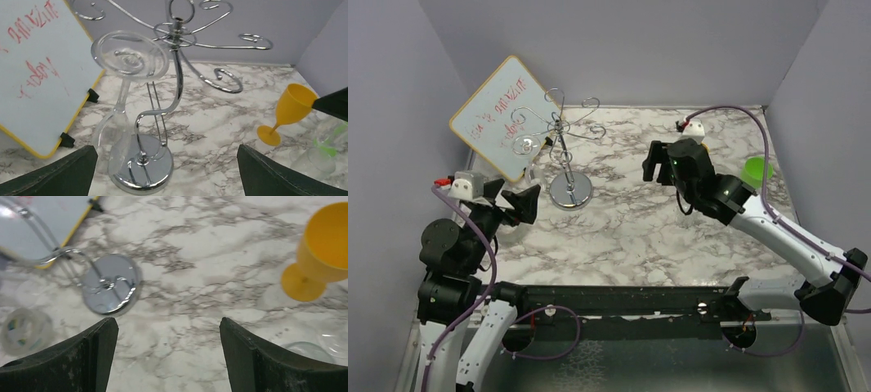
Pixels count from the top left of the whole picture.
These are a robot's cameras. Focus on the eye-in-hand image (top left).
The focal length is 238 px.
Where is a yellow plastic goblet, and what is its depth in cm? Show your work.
Pixel: (287, 113)
Edge pixels: (267, 143), (306, 87)
Span in pixels = √((306 - 267)² + (143 - 87)²) = 68 px
Actual span ≈ 18.3 cm
Distance = focal length × actual span / span in pixels = 238 × 18.3 / 68 = 64.1 cm
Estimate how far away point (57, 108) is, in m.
0.502
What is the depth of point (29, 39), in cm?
47.0
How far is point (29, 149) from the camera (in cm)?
43.2
